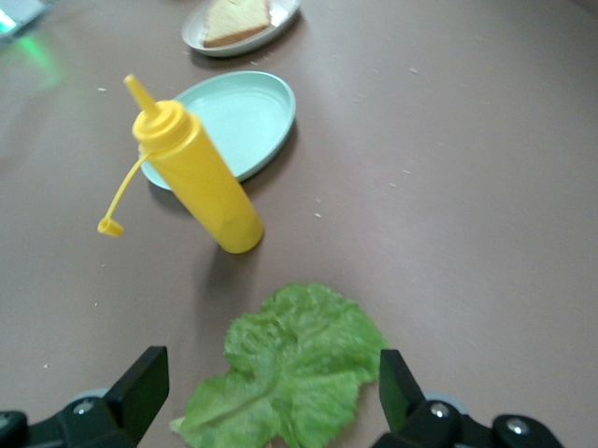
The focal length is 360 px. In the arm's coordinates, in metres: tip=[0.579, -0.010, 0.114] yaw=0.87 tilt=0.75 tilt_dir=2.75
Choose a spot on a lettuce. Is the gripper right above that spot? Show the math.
Lettuce: at (291, 373)
Going straight down, the gripper lands at: (325, 392)
Gap right in the image ≈ -0.026 m
Gap up in the image ≈ 0.014 m
Image right, in the arm's axes = (cos(yaw), sin(yaw)) = (cos(0.87), sin(0.87)) = (0.645, 0.764)
Image up, in the arm's axes = (-sin(yaw), cos(yaw)) = (-0.764, 0.645)
Move = gap right × image right + gap up × image up = -0.026 × (0.645, 0.764) + 0.014 × (-0.764, 0.645) = (-0.027, -0.011) m
Goal = tip + move = (0.579, -0.010) + (-0.027, -0.011) = (0.552, -0.021) m
Distance to move = √((-0.027)² + (-0.011)²) = 0.029 m
Lined up (within 0.02 m)? 0.029 ≥ 0.02, so no
